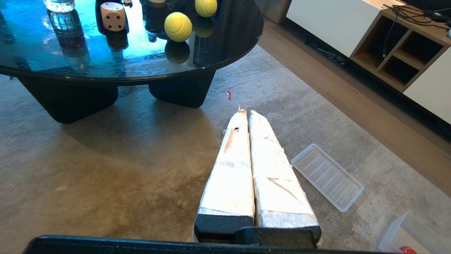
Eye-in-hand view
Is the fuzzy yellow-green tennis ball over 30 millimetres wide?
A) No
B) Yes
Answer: B
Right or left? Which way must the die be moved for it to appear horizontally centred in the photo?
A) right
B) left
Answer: A
